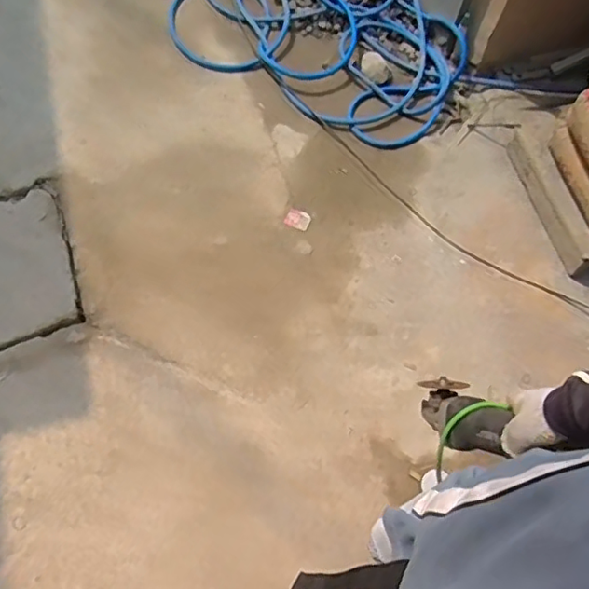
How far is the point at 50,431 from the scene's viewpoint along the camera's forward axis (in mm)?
1496

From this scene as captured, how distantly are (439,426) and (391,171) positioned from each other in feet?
3.746

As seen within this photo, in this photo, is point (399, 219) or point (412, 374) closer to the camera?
point (412, 374)

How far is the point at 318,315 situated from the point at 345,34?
1.018m

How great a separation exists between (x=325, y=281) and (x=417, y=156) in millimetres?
506

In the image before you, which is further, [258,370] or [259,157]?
[259,157]

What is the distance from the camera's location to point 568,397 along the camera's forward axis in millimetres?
608

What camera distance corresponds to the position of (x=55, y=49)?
1940 millimetres

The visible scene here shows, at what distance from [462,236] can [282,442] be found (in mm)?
797

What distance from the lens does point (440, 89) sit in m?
1.904

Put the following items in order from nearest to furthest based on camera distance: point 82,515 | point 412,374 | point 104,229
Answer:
1. point 82,515
2. point 412,374
3. point 104,229

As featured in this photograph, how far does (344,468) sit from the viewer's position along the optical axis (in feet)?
4.836

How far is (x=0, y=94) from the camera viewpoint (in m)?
1.962

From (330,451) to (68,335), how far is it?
0.788 meters

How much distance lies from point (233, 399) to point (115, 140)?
3.102 feet

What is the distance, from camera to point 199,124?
1.881 meters

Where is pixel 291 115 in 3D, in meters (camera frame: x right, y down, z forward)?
(-0.011, -0.591, 1.906)

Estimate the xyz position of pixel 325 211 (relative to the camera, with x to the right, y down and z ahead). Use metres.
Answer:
(0.096, -0.256, 1.775)

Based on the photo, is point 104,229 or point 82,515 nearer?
point 82,515

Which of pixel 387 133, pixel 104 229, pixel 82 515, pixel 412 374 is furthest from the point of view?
pixel 387 133

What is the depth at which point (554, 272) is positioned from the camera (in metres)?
1.634

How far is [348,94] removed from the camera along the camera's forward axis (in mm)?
1960

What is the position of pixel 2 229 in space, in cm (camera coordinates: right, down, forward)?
(-87.1, -19.3, 172.4)
